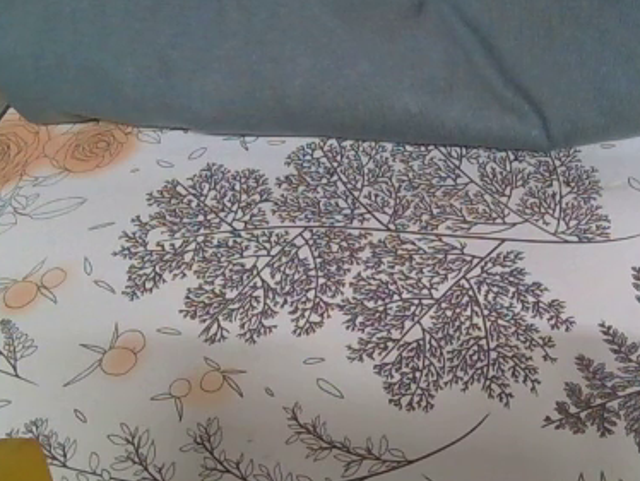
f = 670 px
Input: In this picture, how far from the camera is the point at 141,40 (cm)?
Output: 23
Input: The point at 194,148 or the point at 225,276: which one is farther away from the camera?
Output: point at 194,148
Input: Given the point at 620,365 and the point at 221,76, return the one farther from the camera.
Output: point at 221,76
Input: How far from the point at 399,197 is the point at 141,40 (cm)?
Output: 10
Input: For this image, determine the depth of the point at 178,139. Measure in cm.
Output: 25
